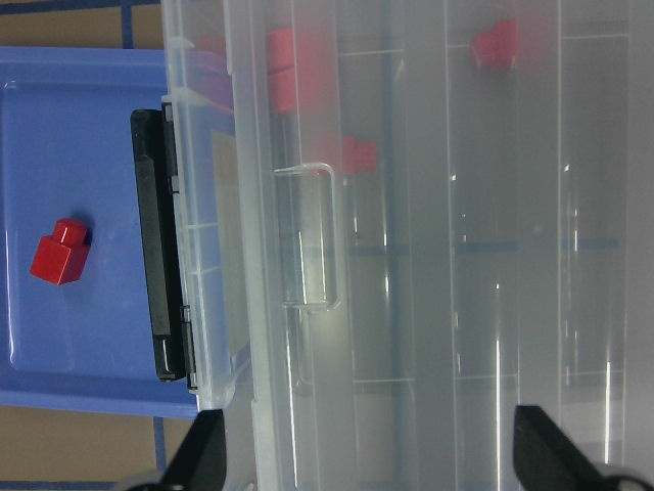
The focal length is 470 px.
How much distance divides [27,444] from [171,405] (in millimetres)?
174

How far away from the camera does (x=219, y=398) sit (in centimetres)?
29.6

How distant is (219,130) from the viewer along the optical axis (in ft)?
1.009

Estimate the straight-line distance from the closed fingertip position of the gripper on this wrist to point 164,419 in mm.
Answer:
373

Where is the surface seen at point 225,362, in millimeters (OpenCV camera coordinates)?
(-67, 74, 305)

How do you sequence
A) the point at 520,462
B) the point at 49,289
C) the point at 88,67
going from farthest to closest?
1. the point at 49,289
2. the point at 88,67
3. the point at 520,462

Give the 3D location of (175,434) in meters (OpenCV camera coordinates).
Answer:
(-0.153, 0.186, 0.471)

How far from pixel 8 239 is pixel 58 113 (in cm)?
13.3

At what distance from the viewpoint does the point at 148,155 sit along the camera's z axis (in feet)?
0.957

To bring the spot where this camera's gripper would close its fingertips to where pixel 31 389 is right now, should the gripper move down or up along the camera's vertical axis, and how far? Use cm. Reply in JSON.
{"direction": "down", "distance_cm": 7.8}

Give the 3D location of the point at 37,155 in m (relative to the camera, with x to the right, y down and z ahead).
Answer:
(-0.277, -0.087, 0.448)

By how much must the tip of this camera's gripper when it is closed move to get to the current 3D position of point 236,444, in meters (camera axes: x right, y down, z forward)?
(-0.075, 0.074, 0.157)

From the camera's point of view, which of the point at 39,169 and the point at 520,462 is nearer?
the point at 520,462

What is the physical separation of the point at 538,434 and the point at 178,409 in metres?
0.383

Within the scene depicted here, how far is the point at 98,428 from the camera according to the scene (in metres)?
0.473

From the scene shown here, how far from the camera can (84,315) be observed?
0.462 m

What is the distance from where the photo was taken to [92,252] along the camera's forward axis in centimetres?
45.5

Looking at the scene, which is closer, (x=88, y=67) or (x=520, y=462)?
(x=520, y=462)

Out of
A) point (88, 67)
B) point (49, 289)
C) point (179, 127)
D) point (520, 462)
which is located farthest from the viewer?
point (49, 289)

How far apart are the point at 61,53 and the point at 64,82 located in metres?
0.028

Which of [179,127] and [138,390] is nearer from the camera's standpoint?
[179,127]

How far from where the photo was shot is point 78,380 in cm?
46.4

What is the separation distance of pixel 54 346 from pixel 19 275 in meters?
0.077

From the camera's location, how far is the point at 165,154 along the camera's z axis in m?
0.290

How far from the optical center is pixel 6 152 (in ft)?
1.472

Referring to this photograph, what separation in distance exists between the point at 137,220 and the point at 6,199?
0.427 feet

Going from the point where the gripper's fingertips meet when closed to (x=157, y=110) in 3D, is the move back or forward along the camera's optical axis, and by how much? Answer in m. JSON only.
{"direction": "forward", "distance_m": 0.130}
